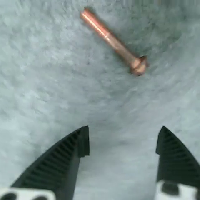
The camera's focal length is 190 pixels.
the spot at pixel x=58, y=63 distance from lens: 17.9 centimetres.
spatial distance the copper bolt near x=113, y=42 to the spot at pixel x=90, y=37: 2.2 centimetres.
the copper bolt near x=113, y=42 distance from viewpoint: 17.0 centimetres.
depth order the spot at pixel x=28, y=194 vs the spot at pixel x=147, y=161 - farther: The spot at pixel x=147, y=161.
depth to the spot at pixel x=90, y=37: 17.1 centimetres.
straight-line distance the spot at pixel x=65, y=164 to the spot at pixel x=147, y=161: 15.9 centimetres.
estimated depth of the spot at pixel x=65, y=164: 9.5 centimetres.
